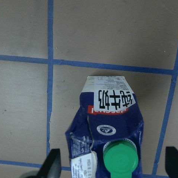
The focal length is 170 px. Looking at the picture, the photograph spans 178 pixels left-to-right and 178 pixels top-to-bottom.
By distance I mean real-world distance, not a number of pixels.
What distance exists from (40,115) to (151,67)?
9.51 inches

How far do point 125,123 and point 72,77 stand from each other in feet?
0.626

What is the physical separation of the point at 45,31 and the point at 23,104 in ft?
0.498

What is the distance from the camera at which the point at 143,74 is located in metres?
0.322

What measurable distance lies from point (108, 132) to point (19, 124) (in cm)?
27.7

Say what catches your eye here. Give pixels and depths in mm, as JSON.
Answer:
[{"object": "blue-and-white milk", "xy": [109, 107], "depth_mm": 198}]

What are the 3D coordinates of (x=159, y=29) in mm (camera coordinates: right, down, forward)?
(124, -105, 298)

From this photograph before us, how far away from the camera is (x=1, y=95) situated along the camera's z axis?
0.359 m

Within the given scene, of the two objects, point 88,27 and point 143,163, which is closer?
point 88,27

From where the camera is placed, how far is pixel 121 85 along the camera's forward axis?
0.255 meters

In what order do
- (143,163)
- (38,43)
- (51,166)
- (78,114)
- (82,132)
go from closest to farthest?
(51,166) → (82,132) → (78,114) → (38,43) → (143,163)

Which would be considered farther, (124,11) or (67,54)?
(67,54)

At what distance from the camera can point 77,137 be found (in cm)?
15.3

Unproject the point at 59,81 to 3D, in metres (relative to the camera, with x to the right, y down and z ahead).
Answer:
(-0.057, -0.015, 0.340)

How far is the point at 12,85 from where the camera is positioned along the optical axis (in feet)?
1.153

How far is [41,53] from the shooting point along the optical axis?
32.9 centimetres

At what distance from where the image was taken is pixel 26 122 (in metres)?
0.372

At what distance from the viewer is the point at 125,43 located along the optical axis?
310 millimetres
